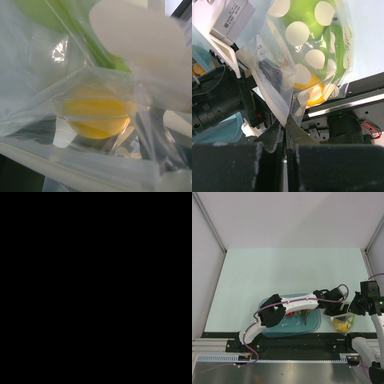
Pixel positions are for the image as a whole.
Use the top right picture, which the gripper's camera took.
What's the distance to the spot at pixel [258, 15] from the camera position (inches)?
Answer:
The camera is 11.2 in from the spot at pixel [258, 15].
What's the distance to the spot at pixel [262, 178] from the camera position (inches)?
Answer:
The camera is 1.6 in from the spot at pixel [262, 178].
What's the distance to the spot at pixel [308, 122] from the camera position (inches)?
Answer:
The camera is 14.1 in from the spot at pixel [308, 122].
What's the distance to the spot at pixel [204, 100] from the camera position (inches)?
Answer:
The camera is 6.4 in from the spot at pixel [204, 100].
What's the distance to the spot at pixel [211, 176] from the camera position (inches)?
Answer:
The camera is 1.2 in from the spot at pixel [211, 176].
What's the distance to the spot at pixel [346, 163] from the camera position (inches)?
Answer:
The camera is 1.2 in from the spot at pixel [346, 163].
